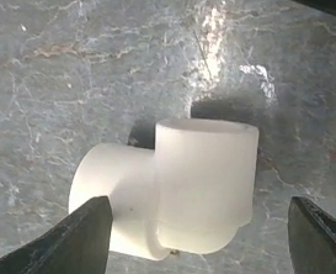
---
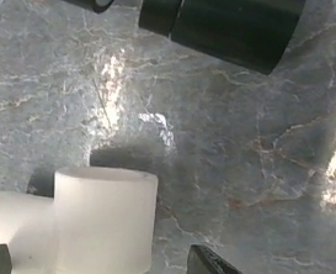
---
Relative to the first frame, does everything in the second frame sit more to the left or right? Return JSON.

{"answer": "left"}

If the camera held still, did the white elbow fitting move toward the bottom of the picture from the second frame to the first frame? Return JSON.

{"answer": "no"}

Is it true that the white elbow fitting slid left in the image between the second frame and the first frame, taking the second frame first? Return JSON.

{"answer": "no"}

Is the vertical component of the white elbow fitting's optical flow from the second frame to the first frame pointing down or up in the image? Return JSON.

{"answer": "up"}

